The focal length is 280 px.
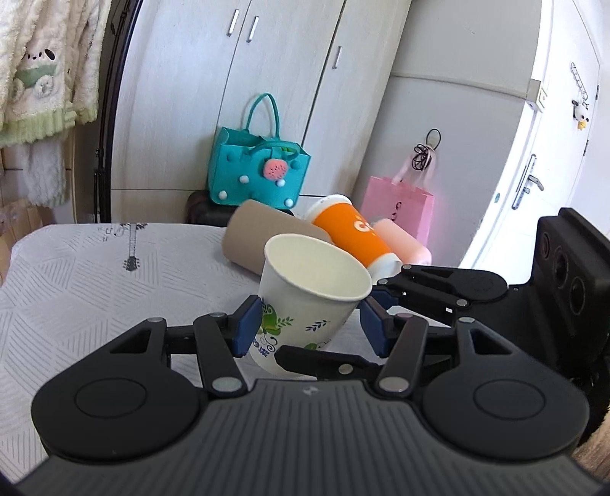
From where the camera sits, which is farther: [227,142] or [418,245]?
[227,142]

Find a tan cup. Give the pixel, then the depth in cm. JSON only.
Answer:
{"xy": [251, 236], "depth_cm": 28.4}

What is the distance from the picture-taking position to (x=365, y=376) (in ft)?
0.394

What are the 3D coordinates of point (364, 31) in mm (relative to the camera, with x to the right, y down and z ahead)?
(224, -825, 910)

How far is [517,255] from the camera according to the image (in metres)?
0.975

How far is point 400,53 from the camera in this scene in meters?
1.060

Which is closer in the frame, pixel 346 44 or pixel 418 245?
pixel 418 245

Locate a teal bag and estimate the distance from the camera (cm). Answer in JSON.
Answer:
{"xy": [259, 172], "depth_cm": 80.9}

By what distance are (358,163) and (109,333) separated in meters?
1.221

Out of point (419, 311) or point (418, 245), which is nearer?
point (419, 311)

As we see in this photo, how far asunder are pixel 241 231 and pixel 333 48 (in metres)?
0.946

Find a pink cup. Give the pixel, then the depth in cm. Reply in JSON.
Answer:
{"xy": [404, 244], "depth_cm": 39.9}

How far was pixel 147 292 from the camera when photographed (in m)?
0.233

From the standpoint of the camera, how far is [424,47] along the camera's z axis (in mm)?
940

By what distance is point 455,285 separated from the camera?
0.173m

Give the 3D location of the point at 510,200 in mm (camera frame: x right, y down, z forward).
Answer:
(688, -122, 789)

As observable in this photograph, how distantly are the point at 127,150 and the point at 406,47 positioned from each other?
120.0 centimetres

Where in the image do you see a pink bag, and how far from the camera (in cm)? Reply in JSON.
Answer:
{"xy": [397, 210], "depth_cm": 102.3}

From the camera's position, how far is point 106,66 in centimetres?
70.1

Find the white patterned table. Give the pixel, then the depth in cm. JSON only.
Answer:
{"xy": [76, 290], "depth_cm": 19.5}

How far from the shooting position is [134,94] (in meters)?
0.652

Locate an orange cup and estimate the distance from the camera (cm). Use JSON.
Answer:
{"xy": [351, 233], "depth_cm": 35.4}

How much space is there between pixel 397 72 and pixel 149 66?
39.76 inches
